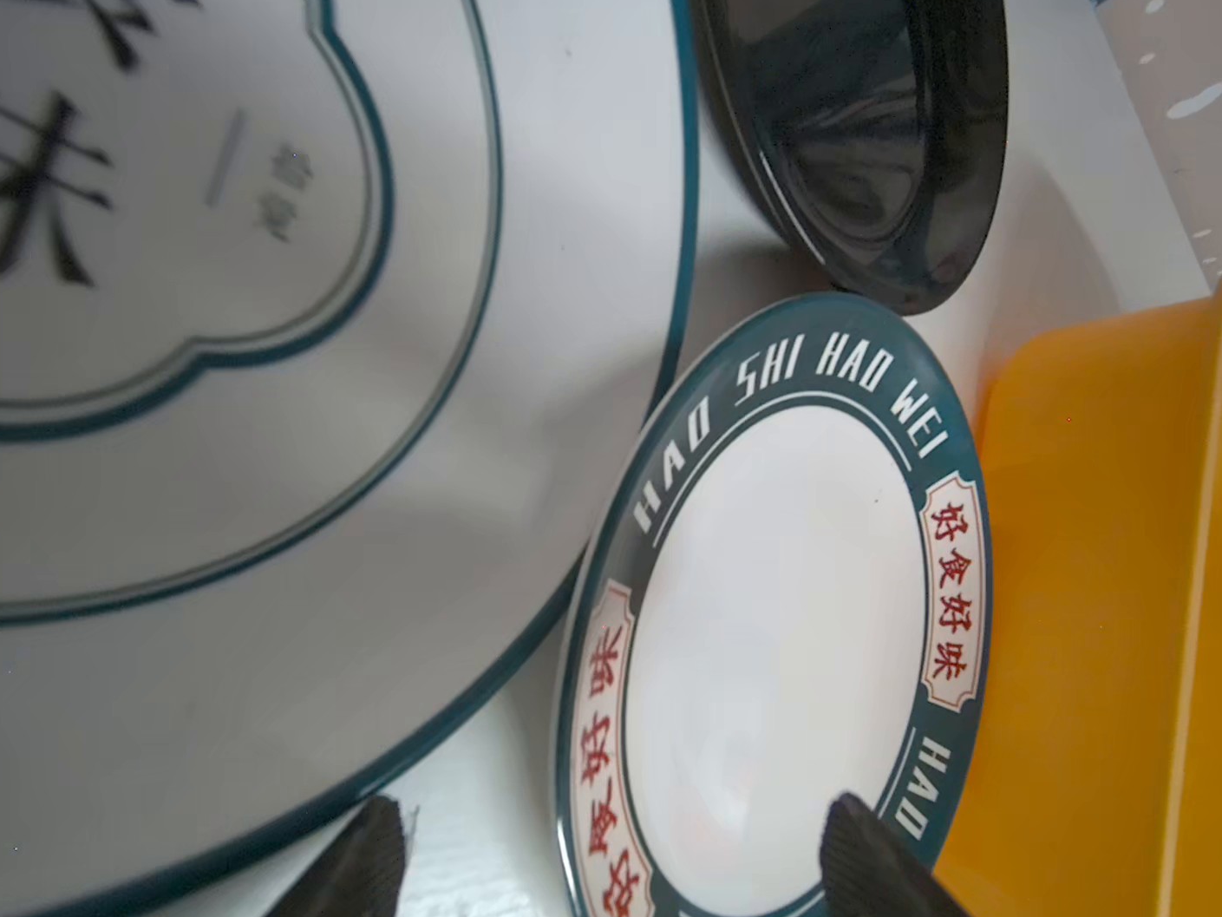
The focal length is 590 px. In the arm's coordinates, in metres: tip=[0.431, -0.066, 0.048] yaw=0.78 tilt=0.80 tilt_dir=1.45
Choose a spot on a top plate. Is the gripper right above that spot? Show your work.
Top plate: at (205, 427)
Going straight down, the gripper lands at: (568, 790)
Gap right in the image ≈ -0.051 m
Gap up in the image ≈ 0.059 m
Image right, in the arm's axes = (cos(yaw), sin(yaw)) = (cos(0.78), sin(0.78)) = (0.711, 0.703)
Image up, in the arm's axes = (-sin(yaw), cos(yaw)) = (-0.703, 0.711)
Move = gap right × image right + gap up × image up = -0.051 × (0.711, 0.703) + 0.059 × (-0.703, 0.711) = (-0.078, 0.006) m
Goal = tip + move = (0.431, -0.066) + (-0.078, 0.006) = (0.353, -0.060) m
Distance to move = √((-0.078)² + 0.006²) = 0.078 m
Lined up (within 0.02 m)? 0.078 ≥ 0.02, so no
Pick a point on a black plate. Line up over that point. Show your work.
Black plate: at (859, 69)
Going straight down, the gripper lands at: (568, 790)
Gap right in the image ≈ 0.110 m
Gap up in the image ≈ 0.167 m
Image right, in the arm's axes = (cos(yaw), sin(yaw)) = (cos(0.78), sin(0.78)) = (0.711, 0.703)
Image up, in the arm's axes = (-sin(yaw), cos(yaw)) = (-0.703, 0.711)
Move = gap right × image right + gap up × image up = 0.110 × (0.711, 0.703) + 0.167 × (-0.703, 0.711) = (-0.039, 0.196) m
Goal = tip + move = (0.431, -0.066) + (-0.039, 0.196) = (0.392, 0.130) m
Distance to move = √((-0.039)² + 0.196²) = 0.200 m
Lined up before moving (within 0.02 m)? 0.200 ≥ 0.02, so no
